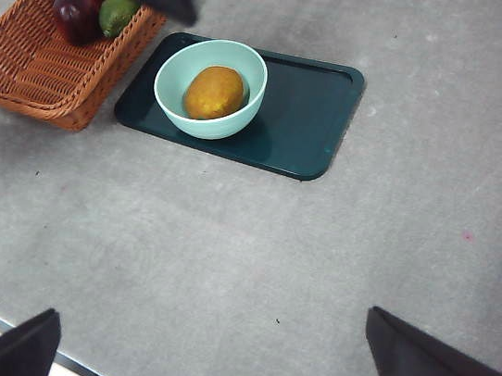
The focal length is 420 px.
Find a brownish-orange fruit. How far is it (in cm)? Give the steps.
Pixel: (214, 91)
Edge pixels: (185, 94), (244, 90)
Size in the image = sqrt((244 - 185)**2 + (94 - 90)**2) = 59 px
Physical size ~ 6.3 cm
Distance from the camera = focal length * physical size / size in the image = 420 * 6.3 / 59 = 44.8 cm
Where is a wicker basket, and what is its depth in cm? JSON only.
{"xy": [31, 65], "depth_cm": 56.7}
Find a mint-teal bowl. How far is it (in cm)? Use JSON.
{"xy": [215, 128], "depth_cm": 42.2}
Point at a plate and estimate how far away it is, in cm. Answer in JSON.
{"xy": [307, 111], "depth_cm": 47.1}
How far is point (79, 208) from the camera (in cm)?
45.2
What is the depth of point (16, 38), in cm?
55.2
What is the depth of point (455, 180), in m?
0.408
